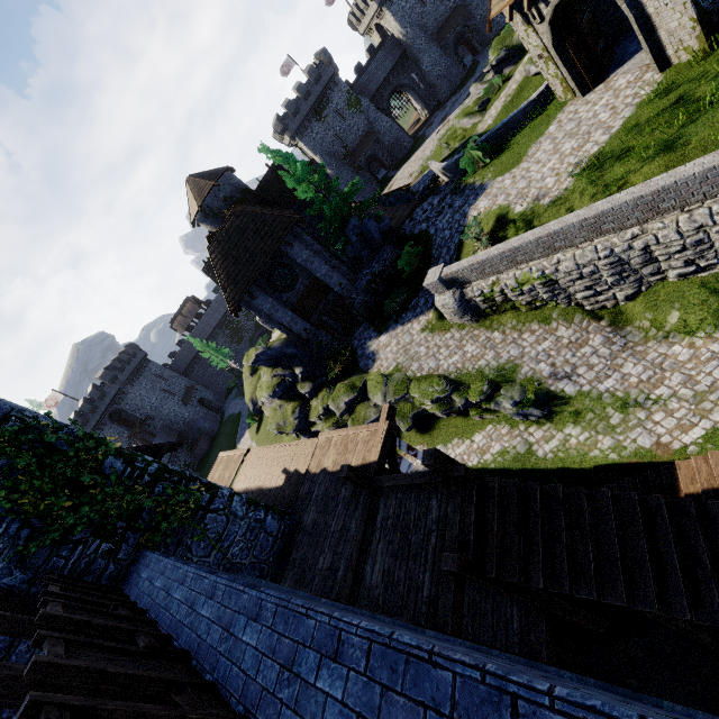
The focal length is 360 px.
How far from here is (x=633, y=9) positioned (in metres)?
11.0

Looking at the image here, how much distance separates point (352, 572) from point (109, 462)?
23.0 feet

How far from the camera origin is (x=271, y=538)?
11586 mm

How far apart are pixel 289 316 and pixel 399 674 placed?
22.2 metres

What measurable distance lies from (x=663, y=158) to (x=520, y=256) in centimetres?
467

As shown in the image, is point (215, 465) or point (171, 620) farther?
point (215, 465)

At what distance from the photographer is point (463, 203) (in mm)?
18969

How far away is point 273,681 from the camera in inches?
125

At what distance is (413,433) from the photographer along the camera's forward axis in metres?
18.8

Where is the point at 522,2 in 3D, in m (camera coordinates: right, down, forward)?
(6.12, -13.35, 13.45)

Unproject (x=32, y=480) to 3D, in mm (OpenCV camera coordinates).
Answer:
(-7757, 2861, 8516)

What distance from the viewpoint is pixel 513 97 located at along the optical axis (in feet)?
85.1

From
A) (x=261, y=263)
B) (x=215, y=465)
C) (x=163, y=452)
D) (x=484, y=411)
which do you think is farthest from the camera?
(x=215, y=465)

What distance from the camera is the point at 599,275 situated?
12430 millimetres

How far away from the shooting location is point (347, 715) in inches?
96.7

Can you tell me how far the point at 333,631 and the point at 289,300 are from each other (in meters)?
21.8

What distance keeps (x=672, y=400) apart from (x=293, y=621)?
41.0ft

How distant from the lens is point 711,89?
31.9 feet

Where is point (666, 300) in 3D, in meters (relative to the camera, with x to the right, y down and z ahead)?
(9.98, -1.92, 11.68)

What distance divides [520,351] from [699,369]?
5565mm

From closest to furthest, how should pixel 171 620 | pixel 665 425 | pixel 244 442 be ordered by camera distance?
pixel 171 620
pixel 665 425
pixel 244 442

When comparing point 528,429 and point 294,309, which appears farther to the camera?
point 294,309

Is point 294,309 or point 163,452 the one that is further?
point 294,309
